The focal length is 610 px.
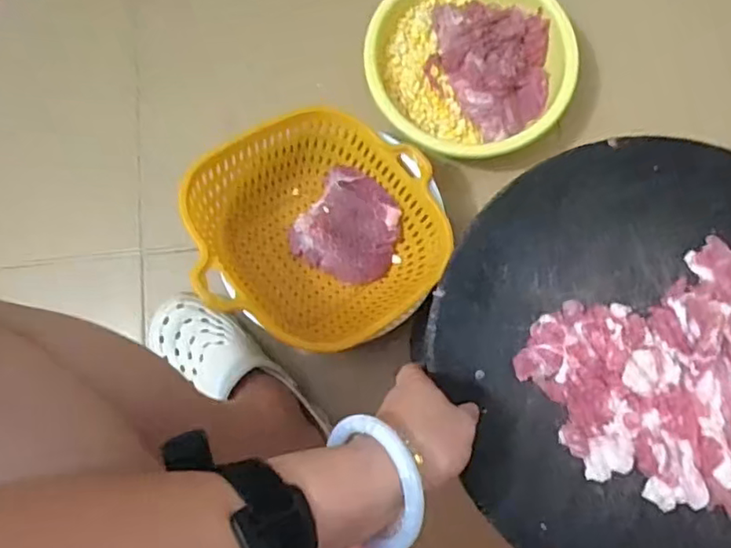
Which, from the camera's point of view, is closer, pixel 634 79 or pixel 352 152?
pixel 352 152

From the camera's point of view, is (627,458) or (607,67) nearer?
(627,458)

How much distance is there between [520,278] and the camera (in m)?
0.409

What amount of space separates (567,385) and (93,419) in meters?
0.278

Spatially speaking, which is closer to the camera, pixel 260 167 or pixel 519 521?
pixel 519 521

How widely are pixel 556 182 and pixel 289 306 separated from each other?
301 millimetres

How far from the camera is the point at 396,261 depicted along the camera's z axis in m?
0.653

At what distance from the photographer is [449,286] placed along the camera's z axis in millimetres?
411

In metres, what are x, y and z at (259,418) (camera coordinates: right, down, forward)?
(-0.082, 0.112, 0.475)

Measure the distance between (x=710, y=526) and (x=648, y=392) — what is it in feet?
0.305

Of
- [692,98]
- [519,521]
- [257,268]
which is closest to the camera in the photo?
[519,521]

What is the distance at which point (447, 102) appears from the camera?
692 mm

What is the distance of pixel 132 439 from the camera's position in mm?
322

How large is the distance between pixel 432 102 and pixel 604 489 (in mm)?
463

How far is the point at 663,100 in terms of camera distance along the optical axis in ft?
3.282

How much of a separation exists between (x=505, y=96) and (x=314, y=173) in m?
0.229

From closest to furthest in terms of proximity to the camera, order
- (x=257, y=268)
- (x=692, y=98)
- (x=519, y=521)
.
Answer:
(x=519, y=521) → (x=257, y=268) → (x=692, y=98)

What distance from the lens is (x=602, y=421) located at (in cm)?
38.4

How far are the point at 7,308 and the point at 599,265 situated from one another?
1.159ft

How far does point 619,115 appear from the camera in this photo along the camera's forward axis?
103.1cm

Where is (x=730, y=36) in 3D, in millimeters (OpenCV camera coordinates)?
(583, -379, 949)

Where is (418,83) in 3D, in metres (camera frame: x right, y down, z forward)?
(0.061, -0.218, 0.693)

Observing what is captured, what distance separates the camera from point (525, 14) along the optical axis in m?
0.695
